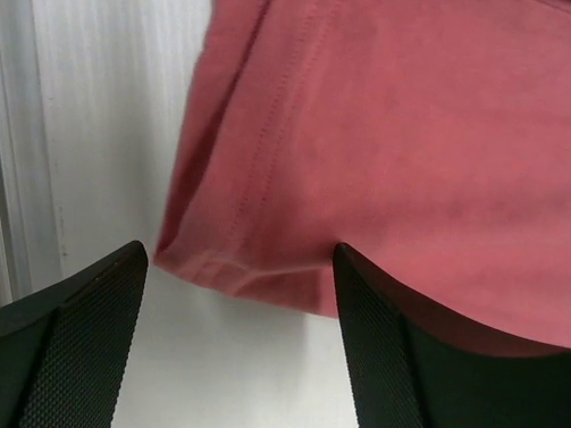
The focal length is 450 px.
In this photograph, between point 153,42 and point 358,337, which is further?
point 153,42

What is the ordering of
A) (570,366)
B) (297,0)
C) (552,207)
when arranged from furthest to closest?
(552,207), (297,0), (570,366)

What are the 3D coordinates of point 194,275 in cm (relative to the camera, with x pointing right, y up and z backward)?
(-3.3, -2.2, -16.2)

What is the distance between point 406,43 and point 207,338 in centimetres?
13.1

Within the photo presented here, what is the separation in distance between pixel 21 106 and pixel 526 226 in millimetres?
188

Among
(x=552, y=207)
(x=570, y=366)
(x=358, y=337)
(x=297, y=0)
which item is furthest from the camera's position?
(x=552, y=207)

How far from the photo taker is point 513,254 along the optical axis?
0.176m

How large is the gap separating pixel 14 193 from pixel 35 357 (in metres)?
0.100

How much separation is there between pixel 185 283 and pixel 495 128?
126 mm

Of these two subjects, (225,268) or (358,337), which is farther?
(225,268)

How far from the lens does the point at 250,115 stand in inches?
5.86

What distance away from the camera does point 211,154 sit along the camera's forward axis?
0.149 m

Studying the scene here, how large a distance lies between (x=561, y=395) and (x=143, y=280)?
128 mm

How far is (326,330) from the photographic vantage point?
178 millimetres

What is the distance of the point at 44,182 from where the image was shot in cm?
15.3

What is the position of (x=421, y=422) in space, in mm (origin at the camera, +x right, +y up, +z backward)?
(22, -34, -75)

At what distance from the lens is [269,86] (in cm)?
14.8

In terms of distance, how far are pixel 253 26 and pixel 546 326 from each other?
0.535 ft

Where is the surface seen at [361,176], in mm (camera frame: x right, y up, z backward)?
(27, 14, -162)

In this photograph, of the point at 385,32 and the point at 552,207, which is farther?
the point at 552,207

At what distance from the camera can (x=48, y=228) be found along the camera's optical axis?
15.7 cm

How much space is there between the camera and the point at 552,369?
1.76 inches

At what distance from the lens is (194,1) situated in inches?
5.56
